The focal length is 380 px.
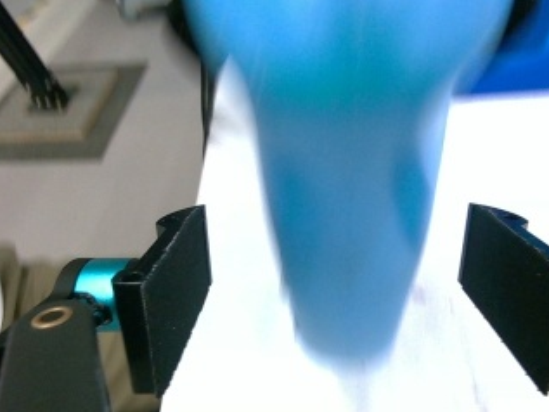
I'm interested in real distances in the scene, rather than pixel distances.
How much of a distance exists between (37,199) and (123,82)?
2.198 feet

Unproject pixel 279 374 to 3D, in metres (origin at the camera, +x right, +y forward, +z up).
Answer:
(0.003, 0.226, -0.101)

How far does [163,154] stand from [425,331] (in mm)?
1280

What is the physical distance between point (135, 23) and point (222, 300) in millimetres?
2186

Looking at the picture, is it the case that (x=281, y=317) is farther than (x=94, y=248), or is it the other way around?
(x=94, y=248)

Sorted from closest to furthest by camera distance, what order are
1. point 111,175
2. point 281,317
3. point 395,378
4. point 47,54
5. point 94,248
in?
point 395,378 → point 281,317 → point 94,248 → point 111,175 → point 47,54

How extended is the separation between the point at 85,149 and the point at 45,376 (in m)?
1.573

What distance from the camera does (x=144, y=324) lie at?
0.068m

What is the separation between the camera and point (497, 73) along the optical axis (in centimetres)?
32.9

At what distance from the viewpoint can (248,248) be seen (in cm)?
28.3

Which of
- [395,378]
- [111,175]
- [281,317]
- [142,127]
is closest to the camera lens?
[395,378]

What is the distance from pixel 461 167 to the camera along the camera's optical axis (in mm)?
304

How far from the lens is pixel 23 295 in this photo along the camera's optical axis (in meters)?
0.384

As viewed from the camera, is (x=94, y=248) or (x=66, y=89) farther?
(x=66, y=89)

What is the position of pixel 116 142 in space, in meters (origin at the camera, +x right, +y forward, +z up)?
(-0.593, 1.452, 0.239)

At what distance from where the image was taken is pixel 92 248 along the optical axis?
1.166m

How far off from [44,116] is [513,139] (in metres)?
1.722

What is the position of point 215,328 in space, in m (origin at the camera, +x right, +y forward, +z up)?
(-0.038, 0.249, -0.080)

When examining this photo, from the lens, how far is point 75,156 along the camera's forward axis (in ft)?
4.706

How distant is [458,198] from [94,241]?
1.138m

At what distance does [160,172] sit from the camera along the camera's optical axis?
1329 mm

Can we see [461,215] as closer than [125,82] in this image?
Yes

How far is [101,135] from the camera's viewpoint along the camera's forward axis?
149.2cm
